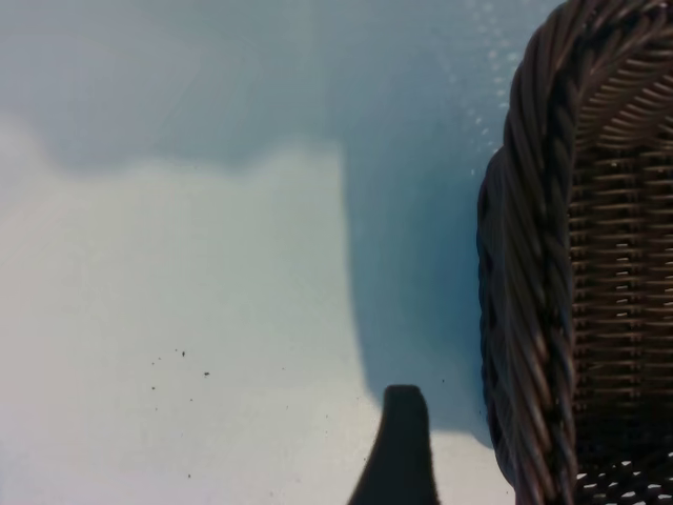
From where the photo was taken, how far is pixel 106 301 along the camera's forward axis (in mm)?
105

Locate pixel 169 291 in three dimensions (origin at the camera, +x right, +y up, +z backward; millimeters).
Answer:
(-34, -10, -106)

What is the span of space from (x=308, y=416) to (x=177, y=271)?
0.040 metres

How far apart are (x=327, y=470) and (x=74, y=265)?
0.066 m

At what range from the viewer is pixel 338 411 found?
0.115 metres

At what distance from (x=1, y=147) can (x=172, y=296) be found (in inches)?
1.58

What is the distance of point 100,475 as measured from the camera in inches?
4.26

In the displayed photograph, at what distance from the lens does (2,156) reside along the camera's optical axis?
98mm

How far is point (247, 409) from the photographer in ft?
0.367

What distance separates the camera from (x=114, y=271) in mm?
104

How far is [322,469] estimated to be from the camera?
0.116 meters

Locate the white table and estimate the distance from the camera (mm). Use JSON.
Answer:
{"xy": [190, 317], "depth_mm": 108}

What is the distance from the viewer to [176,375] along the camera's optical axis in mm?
109

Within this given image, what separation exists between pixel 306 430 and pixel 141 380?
3.5 cm

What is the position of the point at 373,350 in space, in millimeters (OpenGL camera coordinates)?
(6, -24, -114)
